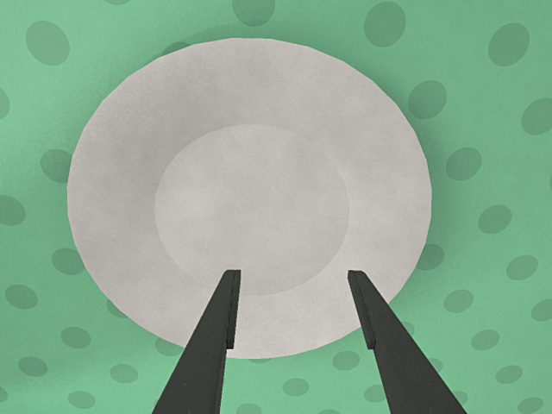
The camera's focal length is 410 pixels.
camera range gap point (265, 385) over point (332, 255) ... 54 millimetres
distance between the plate seen at (248, 193) and point (209, 282) ... 63 millimetres
point (332, 255) distance from point (72, 351) ... 183 millimetres
camera depth of the plate seen at (248, 193) ... 219 millimetres
point (265, 385) ↔ point (120, 139) distance ... 198 millimetres
